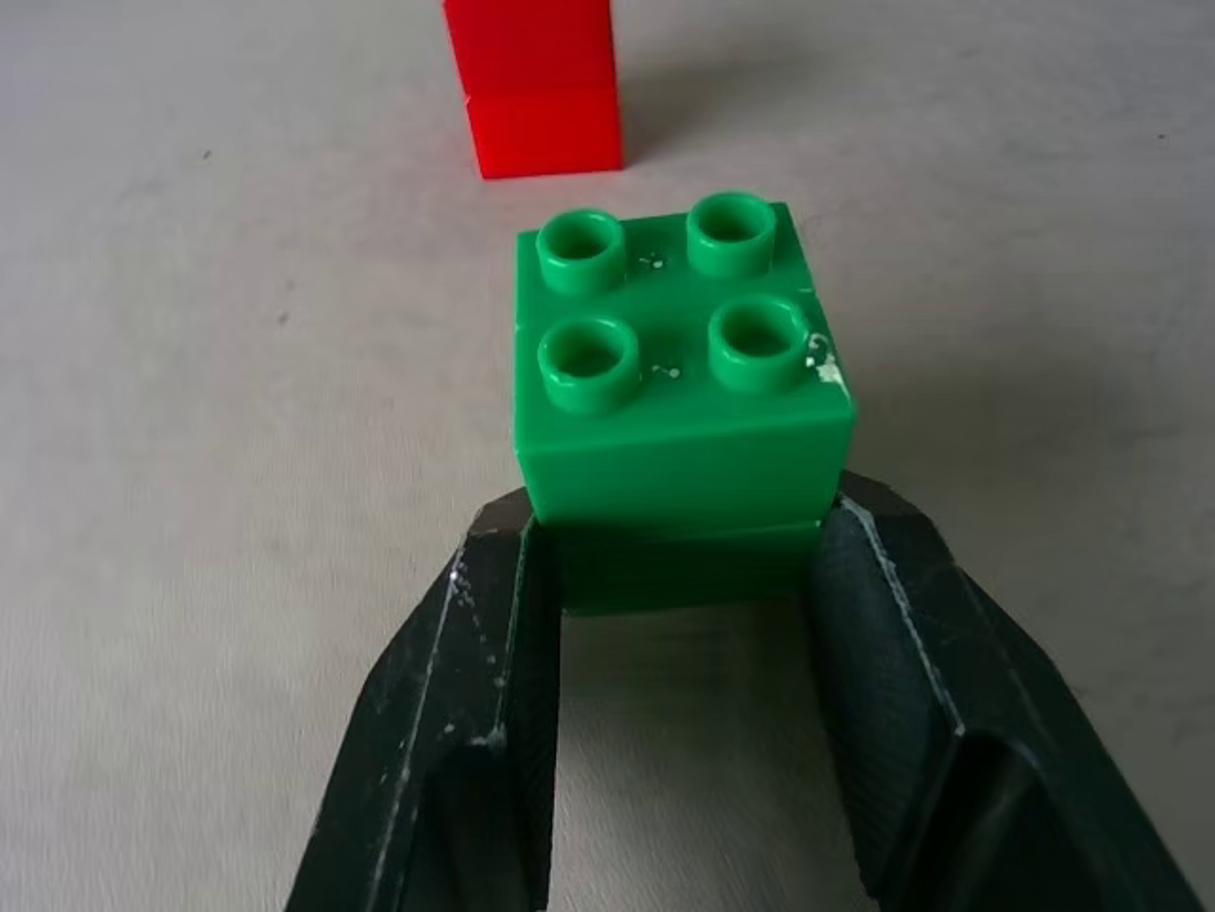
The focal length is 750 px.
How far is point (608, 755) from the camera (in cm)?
8.6
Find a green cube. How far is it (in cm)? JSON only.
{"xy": [686, 413], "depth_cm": 7.4}
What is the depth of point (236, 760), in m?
0.092
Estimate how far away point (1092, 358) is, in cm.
11.9
